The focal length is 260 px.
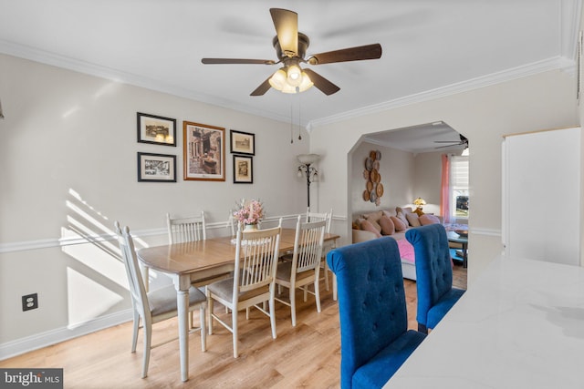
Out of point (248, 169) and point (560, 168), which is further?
point (248, 169)

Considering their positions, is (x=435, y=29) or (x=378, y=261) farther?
(x=435, y=29)

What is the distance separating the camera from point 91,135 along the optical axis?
2.38 m

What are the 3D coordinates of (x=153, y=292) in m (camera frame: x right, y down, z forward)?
(-1.09, 0.77, 2.03)

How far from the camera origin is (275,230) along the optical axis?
206cm

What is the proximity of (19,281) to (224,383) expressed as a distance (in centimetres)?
185

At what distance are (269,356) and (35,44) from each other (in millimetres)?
3050

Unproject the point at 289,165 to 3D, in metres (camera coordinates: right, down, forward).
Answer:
(-0.04, -0.46, 4.11)

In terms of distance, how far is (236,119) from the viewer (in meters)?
3.44

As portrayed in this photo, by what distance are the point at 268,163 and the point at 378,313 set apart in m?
2.91

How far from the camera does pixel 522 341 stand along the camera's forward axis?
71 centimetres

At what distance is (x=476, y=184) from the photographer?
272 cm

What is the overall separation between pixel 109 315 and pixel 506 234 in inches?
142

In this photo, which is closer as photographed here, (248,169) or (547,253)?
(547,253)

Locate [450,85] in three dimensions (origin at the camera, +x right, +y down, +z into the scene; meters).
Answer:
(1.73, -1.20, 2.83)

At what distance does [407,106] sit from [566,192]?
6.05 ft

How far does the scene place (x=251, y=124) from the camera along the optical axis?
3.60m

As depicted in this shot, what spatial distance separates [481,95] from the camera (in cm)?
270

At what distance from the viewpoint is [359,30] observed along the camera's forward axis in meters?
1.88

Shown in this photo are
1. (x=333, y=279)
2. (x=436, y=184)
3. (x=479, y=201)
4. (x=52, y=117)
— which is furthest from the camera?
(x=436, y=184)

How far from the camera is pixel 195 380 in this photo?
1743 millimetres

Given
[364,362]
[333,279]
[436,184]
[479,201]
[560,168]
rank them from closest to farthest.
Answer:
[364,362], [560,168], [479,201], [333,279], [436,184]

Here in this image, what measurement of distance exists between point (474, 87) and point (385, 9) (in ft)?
5.54
